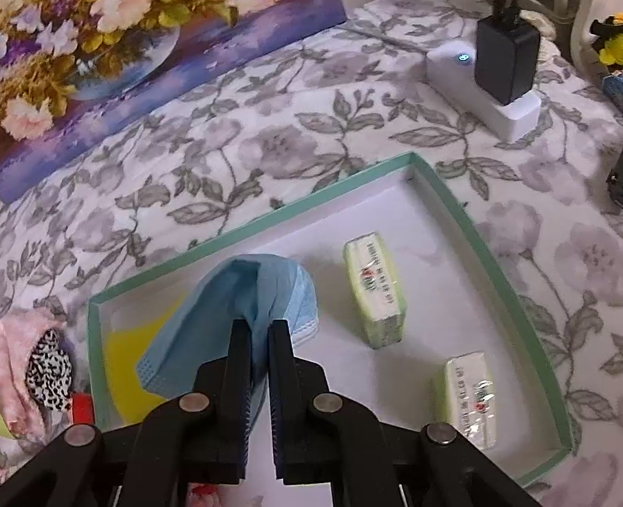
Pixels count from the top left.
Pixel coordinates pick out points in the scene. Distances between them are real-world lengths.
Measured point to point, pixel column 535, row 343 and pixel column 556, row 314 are 4.5 cm apart.
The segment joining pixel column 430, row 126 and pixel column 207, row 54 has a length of 27.7 cm.
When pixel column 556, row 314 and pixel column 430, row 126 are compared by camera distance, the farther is pixel column 430, row 126.
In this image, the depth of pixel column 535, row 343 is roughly 18.3 cm.
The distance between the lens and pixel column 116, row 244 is 32.9 cm.
